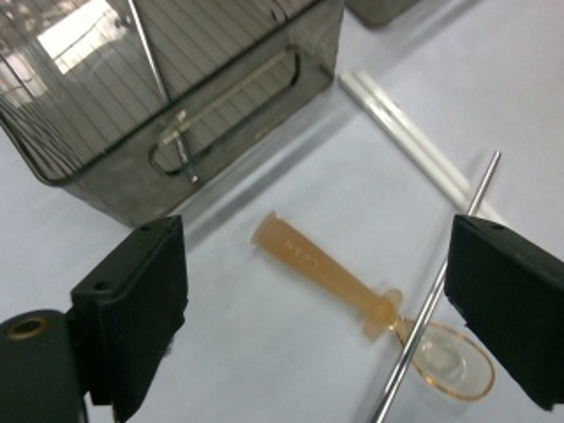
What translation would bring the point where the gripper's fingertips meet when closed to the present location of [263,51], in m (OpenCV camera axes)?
(-0.019, -0.074, 0.046)

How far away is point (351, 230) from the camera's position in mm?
207

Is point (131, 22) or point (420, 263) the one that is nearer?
point (420, 263)

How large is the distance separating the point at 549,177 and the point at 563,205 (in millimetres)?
17

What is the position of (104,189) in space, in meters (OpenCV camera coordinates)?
(-0.072, -0.009, 0.156)

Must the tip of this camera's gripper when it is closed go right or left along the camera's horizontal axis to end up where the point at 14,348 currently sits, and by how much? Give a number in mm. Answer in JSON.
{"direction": "left", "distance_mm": 52}

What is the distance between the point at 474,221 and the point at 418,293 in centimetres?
11.3

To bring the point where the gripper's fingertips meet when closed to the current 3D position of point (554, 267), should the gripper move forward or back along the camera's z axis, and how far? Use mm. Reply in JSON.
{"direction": "back", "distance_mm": 43}

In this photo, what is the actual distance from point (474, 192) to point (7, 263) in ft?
0.862

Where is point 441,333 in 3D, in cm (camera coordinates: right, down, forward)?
(7.9, 6.1, 18.8)

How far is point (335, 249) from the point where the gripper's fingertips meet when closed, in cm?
9.4

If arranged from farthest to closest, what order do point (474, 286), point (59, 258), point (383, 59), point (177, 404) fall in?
point (383, 59) > point (59, 258) > point (177, 404) > point (474, 286)

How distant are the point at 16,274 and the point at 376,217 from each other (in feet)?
0.659

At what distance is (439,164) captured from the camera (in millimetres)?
214

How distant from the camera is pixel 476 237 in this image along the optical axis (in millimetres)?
87

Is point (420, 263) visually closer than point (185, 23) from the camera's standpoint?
Yes

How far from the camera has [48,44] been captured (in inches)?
10.08

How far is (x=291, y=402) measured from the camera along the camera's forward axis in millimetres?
184

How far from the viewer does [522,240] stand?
82 millimetres

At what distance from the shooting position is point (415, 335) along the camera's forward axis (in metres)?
0.188

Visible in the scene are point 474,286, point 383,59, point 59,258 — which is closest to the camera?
point 474,286

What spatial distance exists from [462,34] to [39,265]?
0.941 ft

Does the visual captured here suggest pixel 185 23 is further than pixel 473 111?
Yes

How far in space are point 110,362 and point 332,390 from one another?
0.473 feet

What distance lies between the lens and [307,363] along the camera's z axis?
0.188m

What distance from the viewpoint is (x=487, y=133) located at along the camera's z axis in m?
0.218

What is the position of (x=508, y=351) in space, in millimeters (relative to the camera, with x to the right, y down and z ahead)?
(47, 29, 79)
